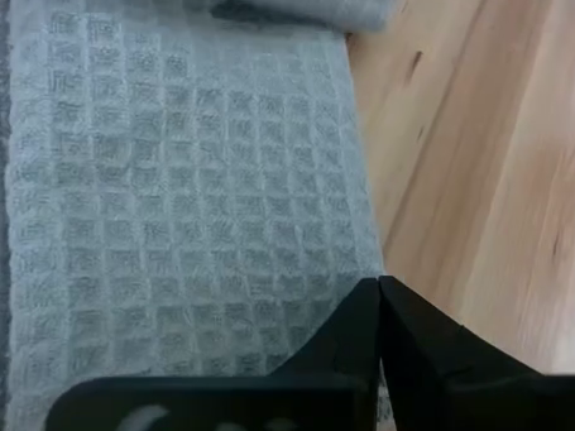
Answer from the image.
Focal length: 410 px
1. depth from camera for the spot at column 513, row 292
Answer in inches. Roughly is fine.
5 inches
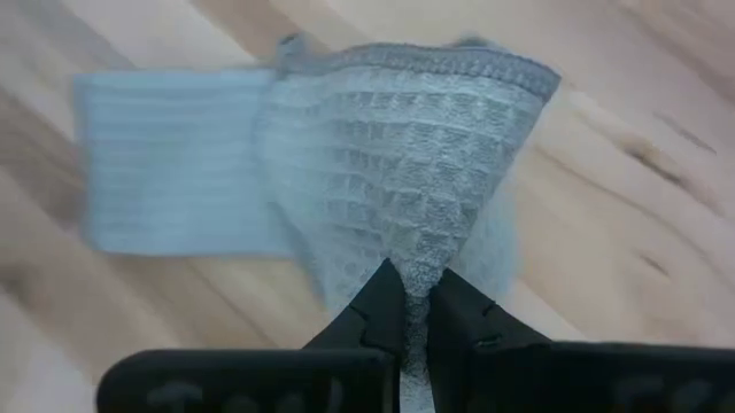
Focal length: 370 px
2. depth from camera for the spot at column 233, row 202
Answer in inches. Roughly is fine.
7 inches
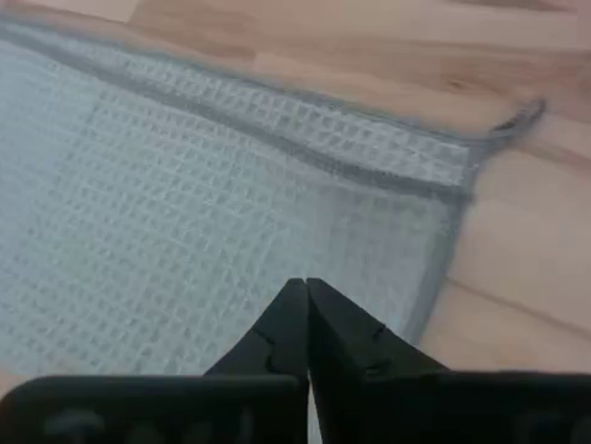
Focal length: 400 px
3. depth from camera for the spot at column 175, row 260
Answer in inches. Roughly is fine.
7 inches
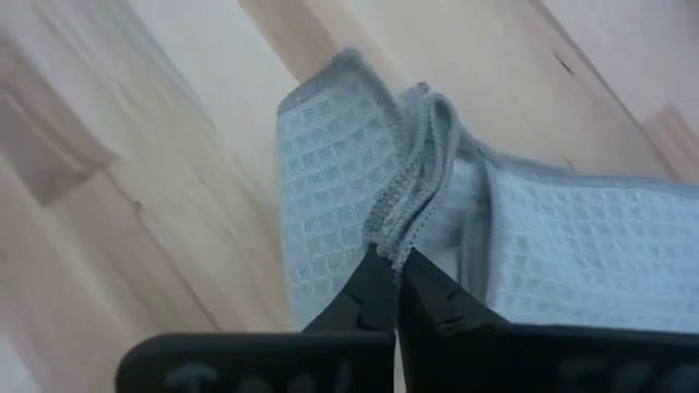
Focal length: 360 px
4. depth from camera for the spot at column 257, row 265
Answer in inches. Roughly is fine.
7 inches
